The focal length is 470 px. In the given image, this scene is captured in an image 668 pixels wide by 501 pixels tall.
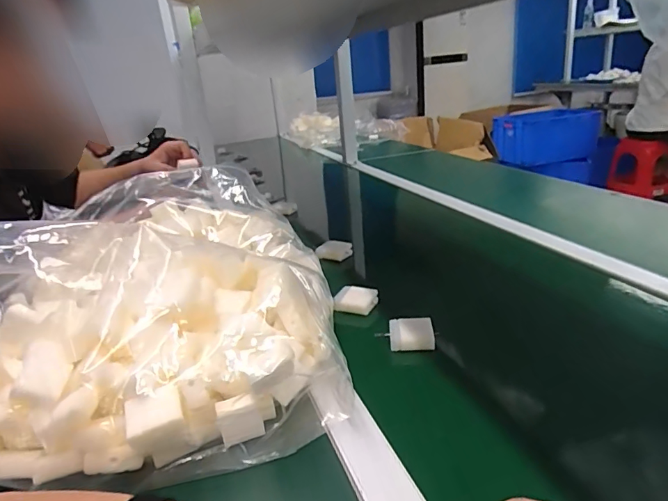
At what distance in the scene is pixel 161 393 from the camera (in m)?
0.361

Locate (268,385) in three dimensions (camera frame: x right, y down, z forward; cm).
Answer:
(-5.3, 11.0, 38.2)

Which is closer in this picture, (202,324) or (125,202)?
(202,324)

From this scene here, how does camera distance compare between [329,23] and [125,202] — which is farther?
[329,23]

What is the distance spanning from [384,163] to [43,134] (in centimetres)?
99.6

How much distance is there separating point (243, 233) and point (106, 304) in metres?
0.289

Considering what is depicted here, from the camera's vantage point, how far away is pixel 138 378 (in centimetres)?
36.1

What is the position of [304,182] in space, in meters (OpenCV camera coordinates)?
(-0.118, -0.270, 1.875)

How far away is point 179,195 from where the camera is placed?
75.3 cm

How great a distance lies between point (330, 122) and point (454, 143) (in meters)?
0.537

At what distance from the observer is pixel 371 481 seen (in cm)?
36.3

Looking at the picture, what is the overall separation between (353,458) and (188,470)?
13.1cm

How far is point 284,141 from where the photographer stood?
6.240ft

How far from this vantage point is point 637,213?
0.926 metres

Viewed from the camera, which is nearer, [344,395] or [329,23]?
[344,395]

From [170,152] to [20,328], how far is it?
524mm

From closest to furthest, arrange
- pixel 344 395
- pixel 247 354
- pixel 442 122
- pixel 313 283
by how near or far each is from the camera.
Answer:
pixel 247 354
pixel 344 395
pixel 313 283
pixel 442 122

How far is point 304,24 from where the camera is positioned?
1098 mm

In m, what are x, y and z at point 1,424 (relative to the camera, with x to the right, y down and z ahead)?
(-0.259, 0.136, 0.367)

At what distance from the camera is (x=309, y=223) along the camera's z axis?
6.738 ft

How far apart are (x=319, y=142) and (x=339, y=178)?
0.163 m

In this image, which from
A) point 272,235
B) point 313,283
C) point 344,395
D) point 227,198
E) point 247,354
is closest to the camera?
point 247,354

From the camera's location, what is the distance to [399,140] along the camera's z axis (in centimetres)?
177.7
